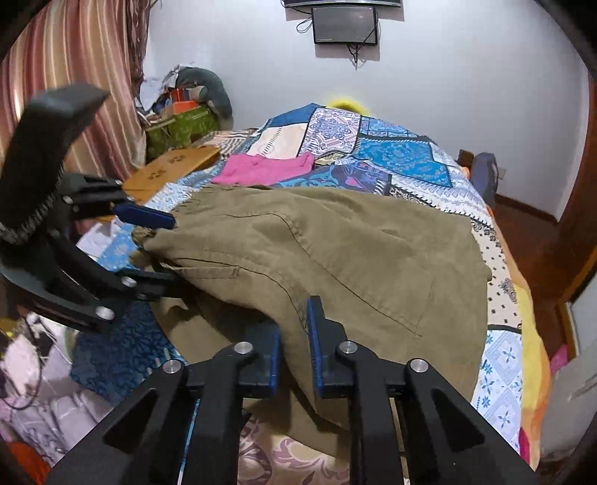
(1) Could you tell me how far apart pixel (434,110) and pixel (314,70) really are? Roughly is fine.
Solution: 83 cm
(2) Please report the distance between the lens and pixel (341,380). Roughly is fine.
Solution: 7 cm
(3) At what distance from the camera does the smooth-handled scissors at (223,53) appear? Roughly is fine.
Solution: not in this picture
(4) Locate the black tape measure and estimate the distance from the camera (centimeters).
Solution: not in frame
